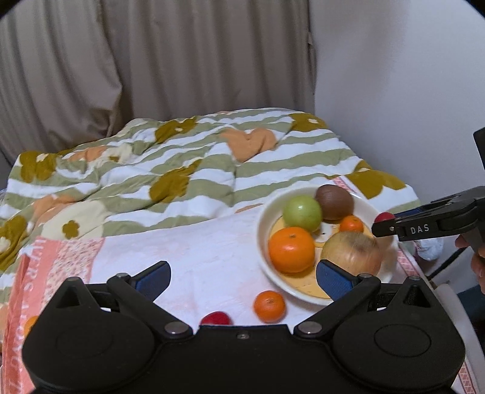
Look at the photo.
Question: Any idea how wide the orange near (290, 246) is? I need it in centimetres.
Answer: Approx. 5.4 centimetres.

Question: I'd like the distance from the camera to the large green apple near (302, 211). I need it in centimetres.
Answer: Approx. 28.8 centimetres.

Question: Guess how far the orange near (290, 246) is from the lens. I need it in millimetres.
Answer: Approx. 252 millimetres.

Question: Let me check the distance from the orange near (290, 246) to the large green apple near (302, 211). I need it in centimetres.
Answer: Approx. 5.9 centimetres.

